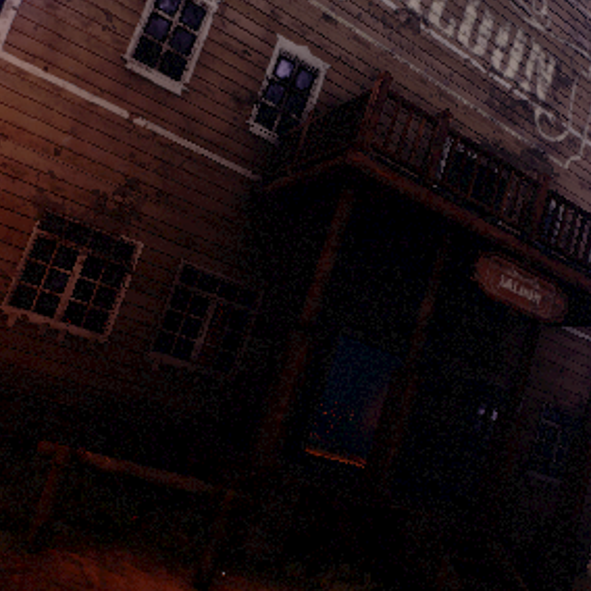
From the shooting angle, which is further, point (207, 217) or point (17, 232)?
point (207, 217)

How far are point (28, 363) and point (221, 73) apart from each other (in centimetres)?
511

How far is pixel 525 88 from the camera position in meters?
13.2

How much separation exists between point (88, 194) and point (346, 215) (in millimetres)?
3815

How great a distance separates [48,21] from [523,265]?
23.9ft

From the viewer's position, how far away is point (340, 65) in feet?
37.3

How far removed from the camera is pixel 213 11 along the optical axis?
34.1ft

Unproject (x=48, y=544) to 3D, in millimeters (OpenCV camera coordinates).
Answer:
(-2175, 2229, 6227)

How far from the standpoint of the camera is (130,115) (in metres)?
9.90

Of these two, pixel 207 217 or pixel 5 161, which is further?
pixel 207 217

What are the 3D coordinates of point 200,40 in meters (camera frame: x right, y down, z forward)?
(-1.39, -3.88, 10.30)

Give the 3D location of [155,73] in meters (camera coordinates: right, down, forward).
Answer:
(-2.00, -3.24, 9.96)

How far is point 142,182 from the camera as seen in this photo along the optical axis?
9.97 meters

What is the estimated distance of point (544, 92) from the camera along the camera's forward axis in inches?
528

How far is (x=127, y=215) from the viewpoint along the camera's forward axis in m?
9.89

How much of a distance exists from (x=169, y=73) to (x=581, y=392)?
407 inches

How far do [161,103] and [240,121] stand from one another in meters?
1.24

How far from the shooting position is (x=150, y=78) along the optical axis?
32.7ft

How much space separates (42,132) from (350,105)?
4213 mm

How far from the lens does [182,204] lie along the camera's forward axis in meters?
10.2
